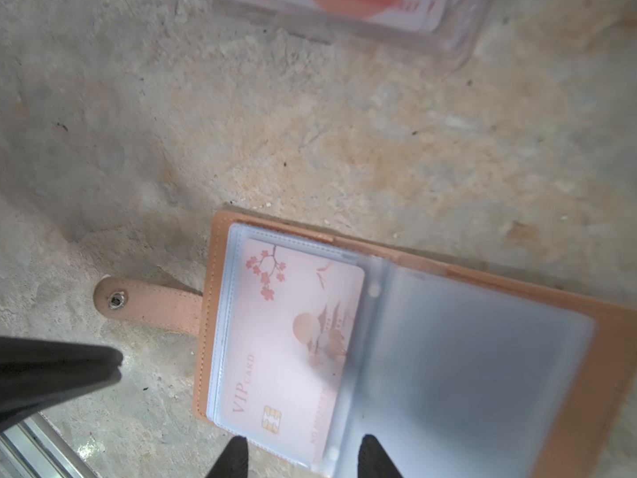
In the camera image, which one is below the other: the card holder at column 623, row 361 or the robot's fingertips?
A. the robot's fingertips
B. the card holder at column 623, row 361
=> A
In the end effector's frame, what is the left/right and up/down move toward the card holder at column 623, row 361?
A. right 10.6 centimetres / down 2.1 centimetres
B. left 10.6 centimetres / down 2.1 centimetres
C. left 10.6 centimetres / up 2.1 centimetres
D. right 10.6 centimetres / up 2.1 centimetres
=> D
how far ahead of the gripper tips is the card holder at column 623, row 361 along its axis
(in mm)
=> 15 millimetres.
